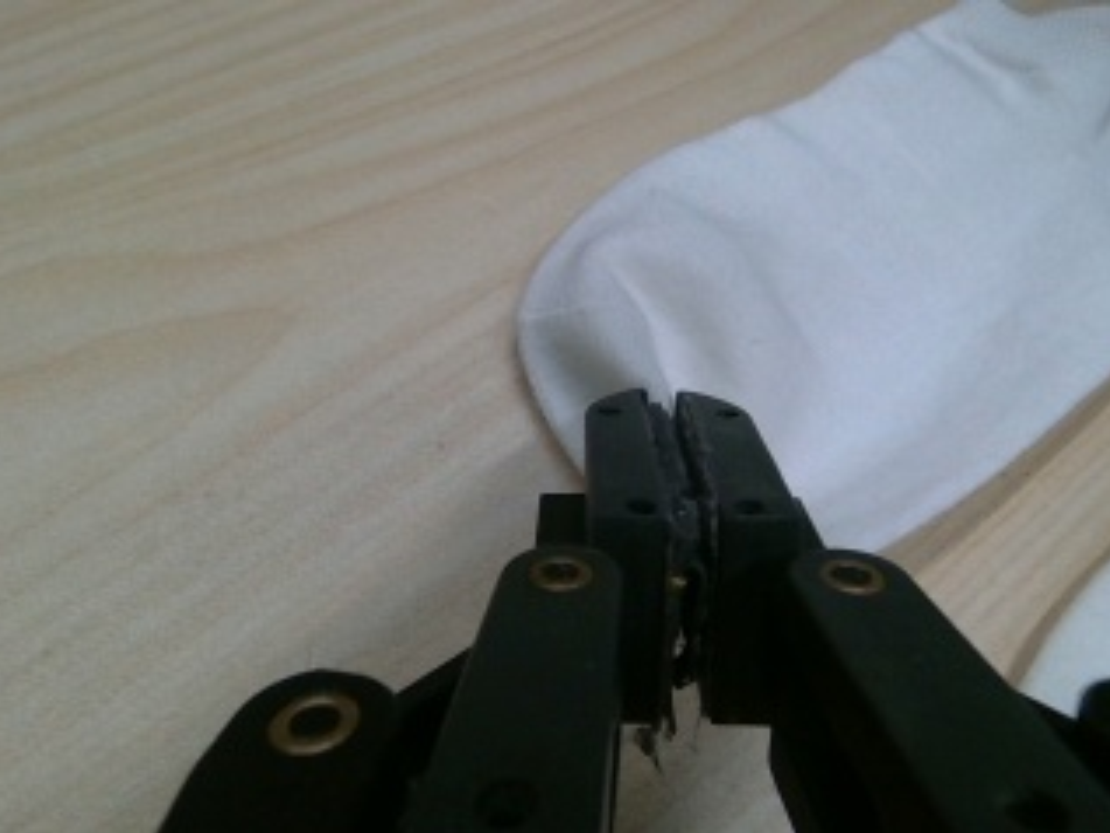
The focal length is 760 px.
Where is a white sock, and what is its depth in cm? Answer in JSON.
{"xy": [884, 267], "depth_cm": 13.1}
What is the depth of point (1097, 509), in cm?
12.7
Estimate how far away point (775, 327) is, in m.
0.117
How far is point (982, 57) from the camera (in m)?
0.170
